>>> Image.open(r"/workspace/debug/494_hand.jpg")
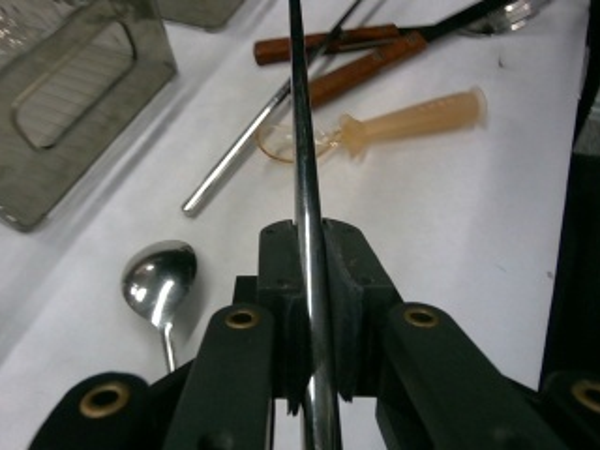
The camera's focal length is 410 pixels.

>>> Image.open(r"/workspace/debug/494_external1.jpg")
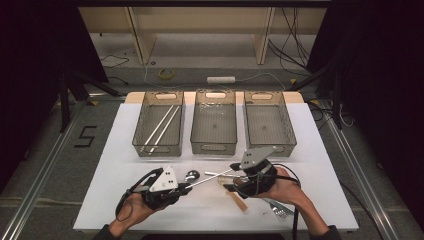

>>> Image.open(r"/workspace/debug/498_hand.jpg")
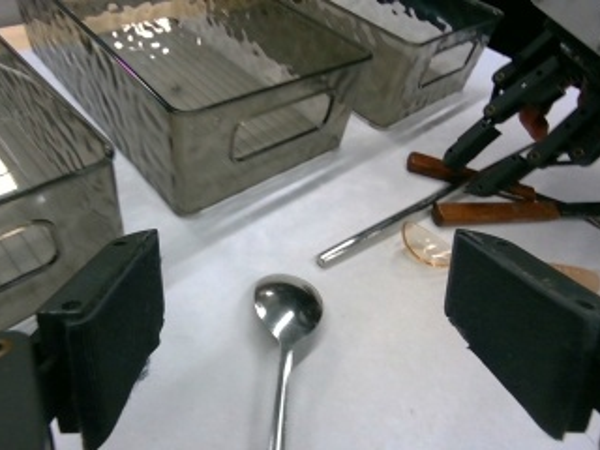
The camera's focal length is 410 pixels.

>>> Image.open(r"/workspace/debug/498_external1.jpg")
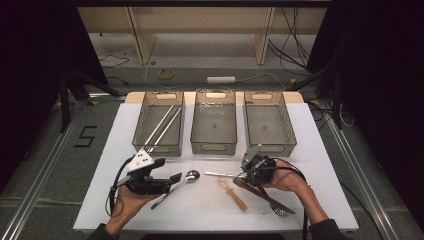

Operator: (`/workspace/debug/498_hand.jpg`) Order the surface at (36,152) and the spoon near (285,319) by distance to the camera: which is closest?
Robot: spoon near (285,319)
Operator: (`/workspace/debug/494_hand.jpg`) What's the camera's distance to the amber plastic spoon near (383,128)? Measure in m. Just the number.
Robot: 0.228
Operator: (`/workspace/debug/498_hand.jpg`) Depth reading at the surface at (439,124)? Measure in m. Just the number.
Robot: 0.381
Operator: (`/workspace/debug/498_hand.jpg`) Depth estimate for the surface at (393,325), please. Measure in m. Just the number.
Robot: 0.226
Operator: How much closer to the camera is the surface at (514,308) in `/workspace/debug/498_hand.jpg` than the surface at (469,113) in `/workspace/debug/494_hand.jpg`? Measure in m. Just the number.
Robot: 0.152
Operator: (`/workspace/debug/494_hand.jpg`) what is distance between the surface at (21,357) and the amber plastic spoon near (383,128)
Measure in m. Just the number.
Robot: 0.214
